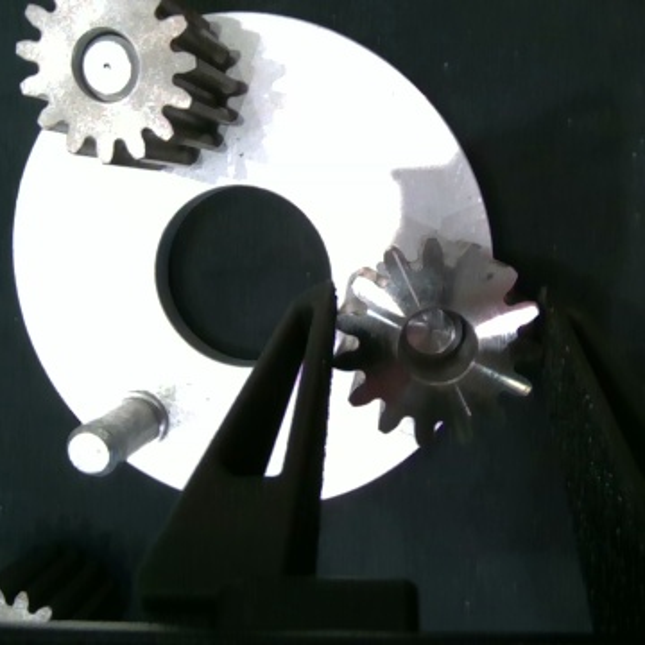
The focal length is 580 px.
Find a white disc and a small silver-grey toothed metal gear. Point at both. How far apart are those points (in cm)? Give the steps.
White disc: at (341, 142), depth ~ 14.6 cm
Small silver-grey toothed metal gear: at (133, 60), depth ~ 12.3 cm
Difference across the image ~ 4.4 cm
Depth difference = 14.6 - 12.3 = 2.3 cm
Distance = sqrt(difference across the image**2 + depth difference**2) = sqrt(4.4**2 + 2.3**2) = 5.0 cm
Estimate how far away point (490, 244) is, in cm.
14.9
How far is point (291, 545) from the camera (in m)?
0.069
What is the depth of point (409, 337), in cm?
12.1
